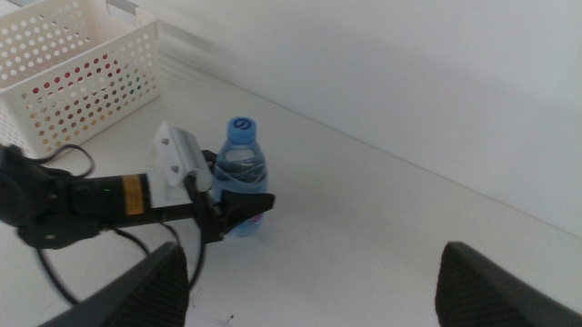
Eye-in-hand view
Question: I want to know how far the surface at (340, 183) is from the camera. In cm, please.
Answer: Its depth is about 62.0 cm.

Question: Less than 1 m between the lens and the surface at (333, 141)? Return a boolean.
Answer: True

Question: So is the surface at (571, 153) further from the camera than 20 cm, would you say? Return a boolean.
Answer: True

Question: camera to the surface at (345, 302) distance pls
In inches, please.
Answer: About 19.0 in from the camera.

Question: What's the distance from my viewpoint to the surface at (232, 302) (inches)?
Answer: Estimated at 18.6 in.

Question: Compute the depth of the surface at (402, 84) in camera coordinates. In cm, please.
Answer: Estimated at 58.4 cm.

